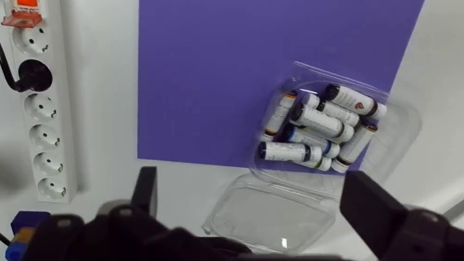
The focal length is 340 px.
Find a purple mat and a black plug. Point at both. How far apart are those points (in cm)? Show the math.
Purple mat: at (204, 65), depth ≈ 43.9 cm
Black plug: at (35, 75), depth ≈ 40.1 cm
Gap in the image plane ≈ 19.8 cm
Depth gap = 43.9 - 40.1 = 3.8 cm
Total distance = √(gap in the image plane² + depth gap²) = √(19.8² + 3.8²) = 20.2 cm
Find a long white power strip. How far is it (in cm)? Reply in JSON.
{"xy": [42, 122], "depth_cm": 44.1}
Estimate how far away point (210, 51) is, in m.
0.431
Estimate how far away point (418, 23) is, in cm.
41.2
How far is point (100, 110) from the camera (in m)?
0.473
